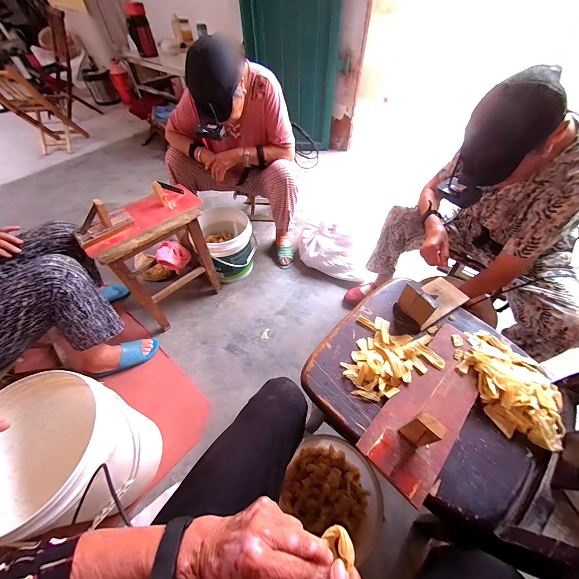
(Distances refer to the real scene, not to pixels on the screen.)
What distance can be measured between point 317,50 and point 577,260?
173.4 cm

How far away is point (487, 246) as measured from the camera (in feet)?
2.67

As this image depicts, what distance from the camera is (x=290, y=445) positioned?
1.467ft

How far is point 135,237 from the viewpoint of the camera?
0.78 metres

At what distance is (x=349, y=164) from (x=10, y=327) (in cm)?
205.4

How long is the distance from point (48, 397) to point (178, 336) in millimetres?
434

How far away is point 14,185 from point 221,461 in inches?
91.26

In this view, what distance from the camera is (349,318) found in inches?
24.54

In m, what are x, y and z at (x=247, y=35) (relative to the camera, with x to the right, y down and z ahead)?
(-0.255, -1.529, 1.562)

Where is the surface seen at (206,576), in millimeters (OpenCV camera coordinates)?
(-82, 283, 255)

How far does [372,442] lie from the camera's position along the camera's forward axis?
44.6cm

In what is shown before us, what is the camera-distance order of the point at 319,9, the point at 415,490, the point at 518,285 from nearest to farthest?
the point at 415,490 → the point at 518,285 → the point at 319,9

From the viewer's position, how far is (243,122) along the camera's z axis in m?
1.03

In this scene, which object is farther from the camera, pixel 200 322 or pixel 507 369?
pixel 200 322

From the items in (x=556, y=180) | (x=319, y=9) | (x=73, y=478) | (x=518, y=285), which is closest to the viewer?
(x=73, y=478)

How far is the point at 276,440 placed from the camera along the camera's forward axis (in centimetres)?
42.6

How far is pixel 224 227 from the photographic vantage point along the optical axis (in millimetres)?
1223

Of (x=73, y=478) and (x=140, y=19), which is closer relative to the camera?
(x=73, y=478)

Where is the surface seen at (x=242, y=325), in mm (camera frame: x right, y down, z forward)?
(-199, 150, 1094)

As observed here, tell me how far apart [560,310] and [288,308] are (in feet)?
2.73

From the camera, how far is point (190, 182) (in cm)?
122.7

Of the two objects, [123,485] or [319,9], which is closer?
[123,485]

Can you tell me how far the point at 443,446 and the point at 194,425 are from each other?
735mm
